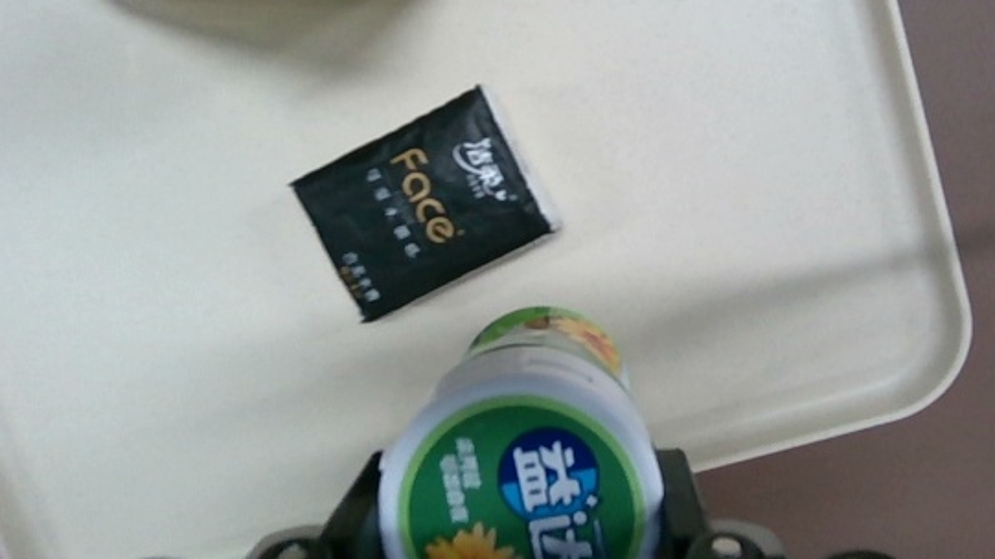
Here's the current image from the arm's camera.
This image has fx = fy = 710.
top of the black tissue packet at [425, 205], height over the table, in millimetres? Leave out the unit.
31
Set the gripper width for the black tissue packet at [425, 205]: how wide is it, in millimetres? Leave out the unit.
70
